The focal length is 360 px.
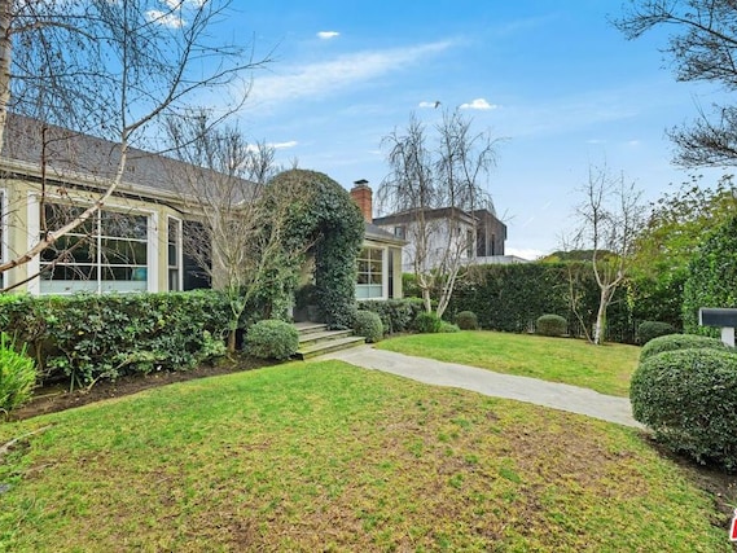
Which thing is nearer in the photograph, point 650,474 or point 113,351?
point 650,474

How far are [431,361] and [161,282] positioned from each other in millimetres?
6788

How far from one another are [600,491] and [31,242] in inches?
376

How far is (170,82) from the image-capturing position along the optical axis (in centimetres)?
397

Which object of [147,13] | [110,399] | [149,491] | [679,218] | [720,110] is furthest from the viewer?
[679,218]

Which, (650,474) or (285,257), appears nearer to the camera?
(650,474)

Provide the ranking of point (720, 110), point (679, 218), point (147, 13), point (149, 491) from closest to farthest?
1. point (149, 491)
2. point (147, 13)
3. point (720, 110)
4. point (679, 218)

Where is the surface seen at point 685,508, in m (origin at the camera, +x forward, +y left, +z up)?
(2.68, -2.42, -1.76)

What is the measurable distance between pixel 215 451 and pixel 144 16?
4374 millimetres

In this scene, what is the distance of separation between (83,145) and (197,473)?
13.2 ft

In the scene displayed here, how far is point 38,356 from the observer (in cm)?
555

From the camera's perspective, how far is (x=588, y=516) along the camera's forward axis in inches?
101

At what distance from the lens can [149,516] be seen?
8.68 feet

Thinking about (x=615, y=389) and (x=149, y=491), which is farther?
(x=615, y=389)

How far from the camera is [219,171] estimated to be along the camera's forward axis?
8.39 meters

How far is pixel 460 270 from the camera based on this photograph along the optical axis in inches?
605

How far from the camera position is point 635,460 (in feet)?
11.2

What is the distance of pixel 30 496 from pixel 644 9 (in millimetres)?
8825

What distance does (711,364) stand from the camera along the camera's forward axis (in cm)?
331

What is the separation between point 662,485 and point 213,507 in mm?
3660

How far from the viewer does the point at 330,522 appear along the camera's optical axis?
2.54 metres

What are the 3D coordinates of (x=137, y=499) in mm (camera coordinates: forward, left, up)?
(2848, 1780, -1722)

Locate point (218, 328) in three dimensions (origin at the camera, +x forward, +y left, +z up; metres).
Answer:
(8.05, 3.30, -1.14)
